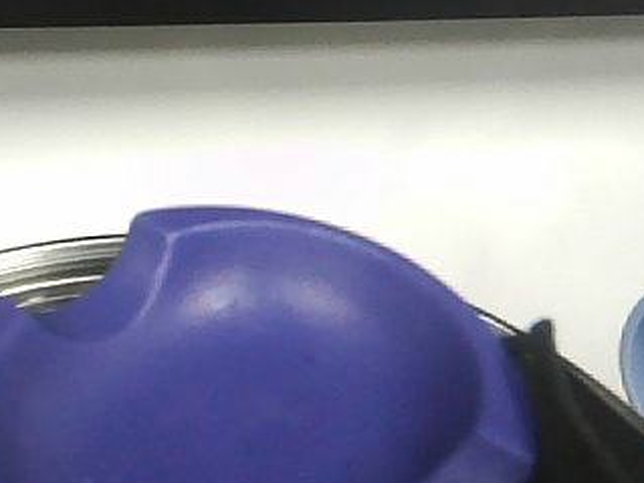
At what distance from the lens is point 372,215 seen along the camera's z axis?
0.495m

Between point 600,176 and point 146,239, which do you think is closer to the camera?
point 146,239

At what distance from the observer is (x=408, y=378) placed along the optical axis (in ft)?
0.385

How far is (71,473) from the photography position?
3.99 inches

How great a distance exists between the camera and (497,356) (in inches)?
4.42

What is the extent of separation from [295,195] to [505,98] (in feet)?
0.380

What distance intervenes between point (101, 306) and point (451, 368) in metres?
0.041

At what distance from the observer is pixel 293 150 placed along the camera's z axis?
468mm

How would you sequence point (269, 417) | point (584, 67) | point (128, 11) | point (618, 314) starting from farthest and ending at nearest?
1. point (618, 314)
2. point (584, 67)
3. point (128, 11)
4. point (269, 417)

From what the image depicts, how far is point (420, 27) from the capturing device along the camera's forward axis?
1.532 ft

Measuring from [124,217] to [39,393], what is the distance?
35.2 centimetres

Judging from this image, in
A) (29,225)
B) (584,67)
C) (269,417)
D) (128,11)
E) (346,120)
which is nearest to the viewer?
(269,417)

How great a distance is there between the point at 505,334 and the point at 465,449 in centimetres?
1.7

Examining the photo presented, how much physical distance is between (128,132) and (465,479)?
35.6 centimetres

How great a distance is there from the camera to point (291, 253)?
127mm

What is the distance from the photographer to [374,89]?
47.0 cm

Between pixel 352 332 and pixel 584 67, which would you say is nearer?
pixel 352 332

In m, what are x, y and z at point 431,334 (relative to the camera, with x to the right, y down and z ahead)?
(0.013, 0.011, 0.120)

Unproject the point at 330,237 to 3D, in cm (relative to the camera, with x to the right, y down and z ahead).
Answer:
(0.1, -0.1, 12.7)

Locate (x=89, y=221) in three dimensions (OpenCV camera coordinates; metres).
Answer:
(-0.105, -0.009, 0.447)

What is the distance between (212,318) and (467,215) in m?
0.401

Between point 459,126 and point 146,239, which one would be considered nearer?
point 146,239

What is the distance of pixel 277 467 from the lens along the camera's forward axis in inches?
4.35
